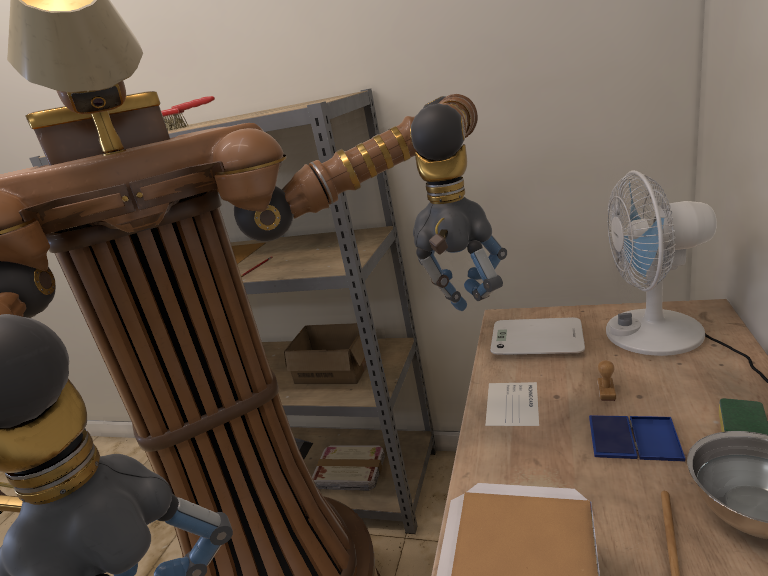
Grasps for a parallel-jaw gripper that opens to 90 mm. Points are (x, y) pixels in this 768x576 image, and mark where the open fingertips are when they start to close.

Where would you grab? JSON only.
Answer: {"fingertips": [[593, 374], [619, 374]]}

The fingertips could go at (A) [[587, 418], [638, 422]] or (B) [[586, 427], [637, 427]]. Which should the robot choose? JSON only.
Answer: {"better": "B", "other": "off_balance"}

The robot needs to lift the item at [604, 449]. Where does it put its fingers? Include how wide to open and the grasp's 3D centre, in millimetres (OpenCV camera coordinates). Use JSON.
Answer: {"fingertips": [[587, 433], [639, 437]], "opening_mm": 89, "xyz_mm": [425, 273, 947]}

